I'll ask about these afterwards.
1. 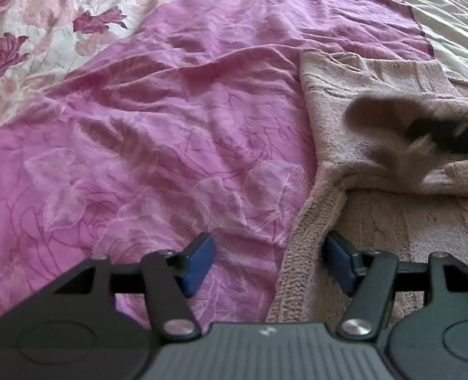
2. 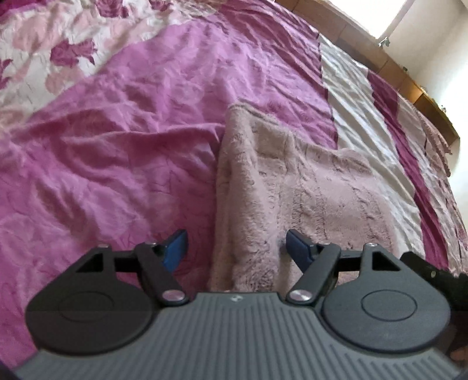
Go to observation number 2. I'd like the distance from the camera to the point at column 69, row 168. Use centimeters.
~16.2 cm.
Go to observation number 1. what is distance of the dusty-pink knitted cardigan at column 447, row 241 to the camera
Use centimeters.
~15.6 cm.
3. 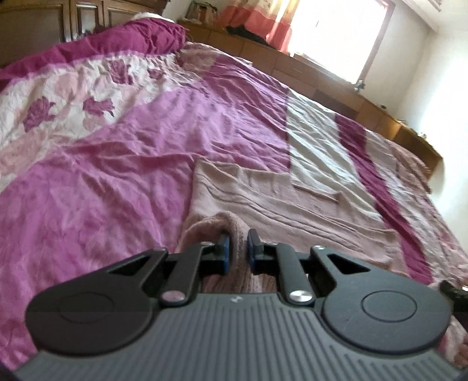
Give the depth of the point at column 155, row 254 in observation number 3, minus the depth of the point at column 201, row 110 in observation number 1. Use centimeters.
-15.6 cm.
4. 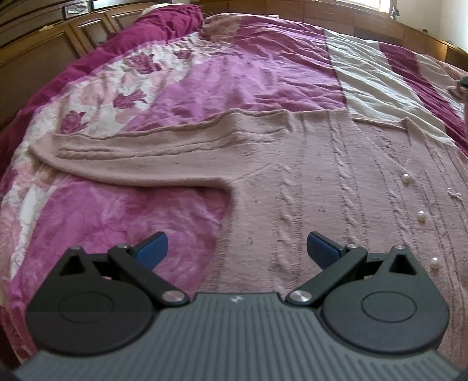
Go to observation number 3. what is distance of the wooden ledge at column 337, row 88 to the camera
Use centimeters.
~215.8 cm.
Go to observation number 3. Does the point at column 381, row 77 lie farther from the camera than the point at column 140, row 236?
Yes.
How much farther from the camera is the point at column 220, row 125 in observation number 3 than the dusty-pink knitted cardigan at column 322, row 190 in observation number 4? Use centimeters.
34.7 cm.
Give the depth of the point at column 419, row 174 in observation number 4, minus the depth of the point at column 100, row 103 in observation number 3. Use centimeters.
-17.8 cm.
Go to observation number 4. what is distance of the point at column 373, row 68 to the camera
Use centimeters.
~57.2 cm.
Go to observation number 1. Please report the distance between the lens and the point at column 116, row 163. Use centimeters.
~20.9 cm.
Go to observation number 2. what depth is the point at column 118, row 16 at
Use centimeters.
~35.1 cm.
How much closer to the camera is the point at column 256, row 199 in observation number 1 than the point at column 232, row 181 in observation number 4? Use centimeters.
5.9 cm.
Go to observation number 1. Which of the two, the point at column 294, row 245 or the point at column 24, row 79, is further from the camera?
The point at column 24, row 79.
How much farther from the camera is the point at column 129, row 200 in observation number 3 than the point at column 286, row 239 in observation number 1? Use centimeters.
11.5 cm.
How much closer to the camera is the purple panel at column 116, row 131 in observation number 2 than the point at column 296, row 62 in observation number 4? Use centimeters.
41.2 cm.
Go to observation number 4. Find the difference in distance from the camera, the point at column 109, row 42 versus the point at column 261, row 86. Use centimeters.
~8.9 cm.
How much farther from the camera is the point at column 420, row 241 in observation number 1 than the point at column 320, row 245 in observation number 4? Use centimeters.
4.3 cm.
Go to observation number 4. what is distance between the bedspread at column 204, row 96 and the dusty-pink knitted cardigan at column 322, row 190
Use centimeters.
~32.5 cm.
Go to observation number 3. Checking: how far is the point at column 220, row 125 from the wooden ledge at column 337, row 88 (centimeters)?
~217.0 cm.
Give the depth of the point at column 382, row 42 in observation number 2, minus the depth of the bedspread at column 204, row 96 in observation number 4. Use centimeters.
126.5 cm.
